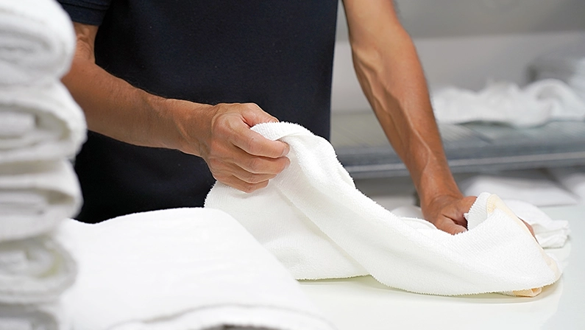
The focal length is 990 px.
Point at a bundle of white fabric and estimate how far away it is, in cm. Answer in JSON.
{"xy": [376, 235], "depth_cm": 121.7}
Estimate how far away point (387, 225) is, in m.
1.203
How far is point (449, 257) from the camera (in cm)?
119.9
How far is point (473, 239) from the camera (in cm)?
125.1
